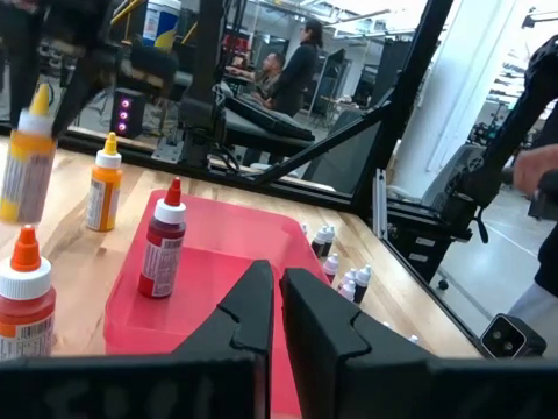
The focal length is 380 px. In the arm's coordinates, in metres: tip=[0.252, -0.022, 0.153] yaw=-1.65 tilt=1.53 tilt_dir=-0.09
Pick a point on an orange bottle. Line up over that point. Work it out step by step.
Orange bottle: at (23, 296)
Where the gripper would land: below the image
Gap right in the image: about -0.123 m
Gap up in the image: about 0.097 m
Image right, in the arm's axes = (cos(yaw), sin(yaw)) = (cos(-1.65), sin(-1.65)) = (-0.079, -0.997)
Image up, in the arm's axes = (-sin(yaw), cos(yaw)) = (0.997, -0.079)
Move = gap right * image right + gap up * image up = -0.123 * (-0.079, -0.997) + 0.097 * (0.997, -0.079) = (0.106, 0.115) m
Target = tip + move = (0.252, -0.022) + (0.106, 0.115) = (0.358, 0.093) m
Distance to move = sqrt(0.106^2 + 0.115^2) = 0.156 m
Already lined up (within 0.02 m)? 0.156 >= 0.02, so no
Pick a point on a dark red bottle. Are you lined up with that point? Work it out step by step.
Dark red bottle: at (165, 234)
Where the gripper would land: below the image
Gap right in the image: about -0.061 m
Gap up in the image: about 0.230 m
Image right, in the arm's axes = (cos(yaw), sin(yaw)) = (cos(-1.65), sin(-1.65)) = (-0.079, -0.997)
Image up, in the arm's axes = (-sin(yaw), cos(yaw)) = (0.997, -0.079)
Move = gap right * image right + gap up * image up = -0.061 * (-0.079, -0.997) + 0.230 * (0.997, -0.079) = (0.234, 0.043) m
Target = tip + move = (0.252, -0.022) + (0.234, 0.043) = (0.486, 0.021) m
Distance to move = sqrt(0.234^2 + 0.043^2) = 0.238 m
Lined up (within 0.02 m)? 0.238 >= 0.02, so no
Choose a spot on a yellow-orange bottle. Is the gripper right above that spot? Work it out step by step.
Yellow-orange bottle: at (106, 170)
Where the gripper would land: below the image
Gap right in the image: about -0.161 m
Gap up in the image: about 0.350 m
Image right, in the arm's axes = (cos(yaw), sin(yaw)) = (cos(-1.65), sin(-1.65)) = (-0.079, -0.997)
Image up, in the arm's axes = (-sin(yaw), cos(yaw)) = (0.997, -0.079)
Move = gap right * image right + gap up * image up = -0.161 * (-0.079, -0.997) + 0.350 * (0.997, -0.079) = (0.362, 0.133) m
Target = tip + move = (0.252, -0.022) + (0.362, 0.133) = (0.614, 0.111) m
Distance to move = sqrt(0.362^2 + 0.133^2) = 0.386 m
Lined up (within 0.02 m)? 0.386 >= 0.02, so no
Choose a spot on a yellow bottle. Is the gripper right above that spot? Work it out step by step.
Yellow bottle: at (30, 156)
Where the gripper would land: below the image
Gap right in the image: about -0.181 m
Gap up in the image: about 0.210 m
Image right, in the arm's axes = (cos(yaw), sin(yaw)) = (cos(-1.65), sin(-1.65)) = (-0.079, -0.997)
Image up, in the arm's axes = (-sin(yaw), cos(yaw)) = (0.997, -0.079)
Move = gap right * image right + gap up * image up = -0.181 * (-0.079, -0.997) + 0.210 * (0.997, -0.079) = (0.224, 0.164) m
Target = tip + move = (0.252, -0.022) + (0.224, 0.164) = (0.476, 0.142) m
Distance to move = sqrt(0.224^2 + 0.164^2) = 0.278 m
Lined up (within 0.02 m)? 0.278 >= 0.02, so no
